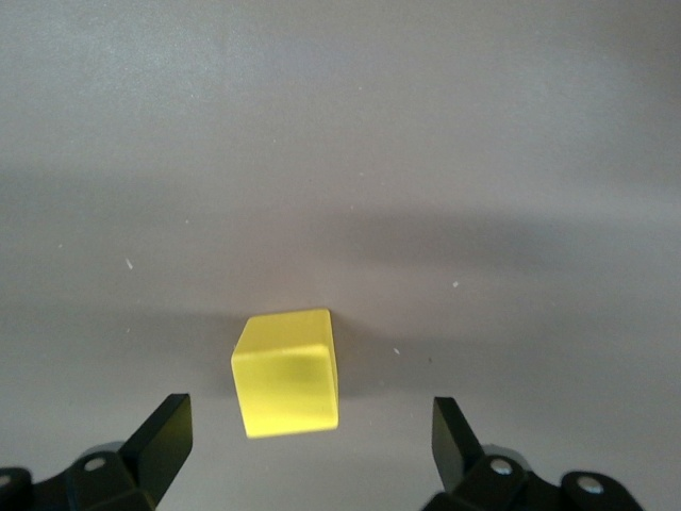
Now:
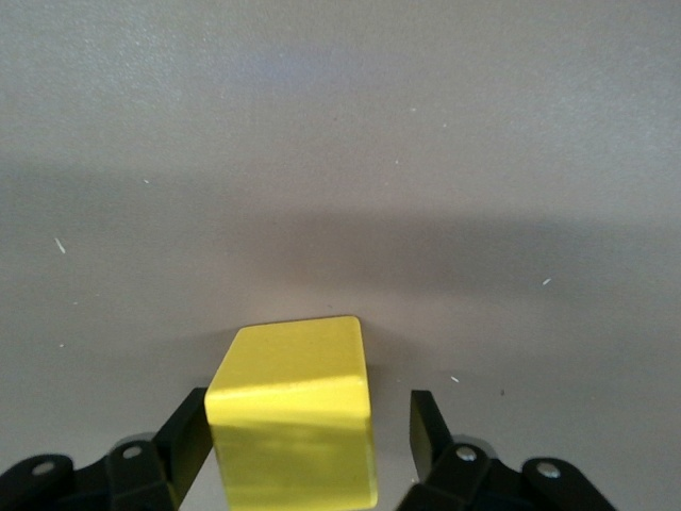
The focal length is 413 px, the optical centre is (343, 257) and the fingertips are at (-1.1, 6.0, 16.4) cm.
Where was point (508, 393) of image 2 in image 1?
[434, 361]
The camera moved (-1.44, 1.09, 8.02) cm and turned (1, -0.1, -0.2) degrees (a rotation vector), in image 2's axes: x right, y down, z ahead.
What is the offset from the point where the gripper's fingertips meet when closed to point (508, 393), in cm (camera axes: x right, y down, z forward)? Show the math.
Same point in image 1: (434, 361)
Lens distortion: small
Without the rotation = (434, 361) rotated by (-1, 0.1, 0.2) degrees = (435, 369)
Disparity in x = 435 - 508 = -73 px
Pixels from centre = 435 - 343 = 92 px
Depth = (focal length · move right - pixels from centre · move ahead) / disparity = (413 · (-1.44) - 92 · 8.02) / (-73) = (-594.72 - 737.84) / (-73) = -1332.56 / (-73) = 18.3 cm
Right of the camera = (x - centre x) · depth / focal length = (508 - 343) · 18.3 / 413 = 7.3 cm
Down from the camera = (y - centre y) · depth / focal length = (393 - 257) · 18.3 / 413 = 6.0 cm
From the fingertips = (right, down, depth) - fingertips = (7.3, 6.0, 18.3) - (-1.1, 6.0, 16.4) = (8.4, 0.0, 1.9) cm
Between the fingers? no
